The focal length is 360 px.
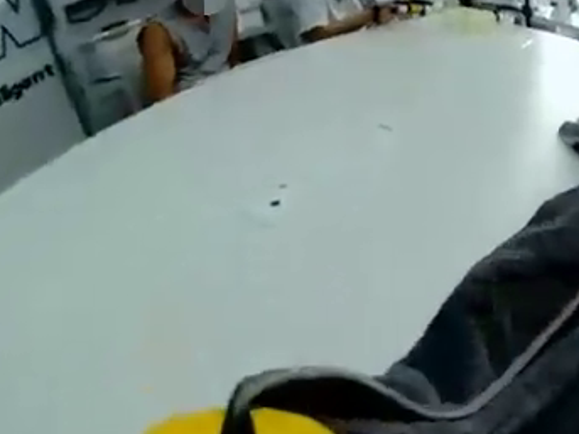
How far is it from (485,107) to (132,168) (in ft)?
2.016

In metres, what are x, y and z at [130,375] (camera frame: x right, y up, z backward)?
(-0.122, -0.123, -0.237)

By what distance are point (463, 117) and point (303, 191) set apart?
0.320 meters

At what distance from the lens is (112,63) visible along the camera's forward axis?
5.642 feet

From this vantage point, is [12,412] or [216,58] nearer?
[12,412]

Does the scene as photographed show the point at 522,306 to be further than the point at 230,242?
No

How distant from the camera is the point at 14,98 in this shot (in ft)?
6.671

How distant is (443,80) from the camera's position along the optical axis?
26.41 inches

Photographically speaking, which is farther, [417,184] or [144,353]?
[417,184]

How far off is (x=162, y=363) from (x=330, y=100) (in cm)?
53.9

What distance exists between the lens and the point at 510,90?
60.2 centimetres

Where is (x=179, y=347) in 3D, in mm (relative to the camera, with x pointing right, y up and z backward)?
(-85, -102, -256)

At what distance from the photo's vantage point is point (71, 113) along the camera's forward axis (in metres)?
2.415

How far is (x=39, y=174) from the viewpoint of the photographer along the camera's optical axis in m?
0.657

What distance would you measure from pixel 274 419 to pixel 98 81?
2233 millimetres

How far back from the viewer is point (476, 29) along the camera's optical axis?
4.053 feet

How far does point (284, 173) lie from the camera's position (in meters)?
0.442
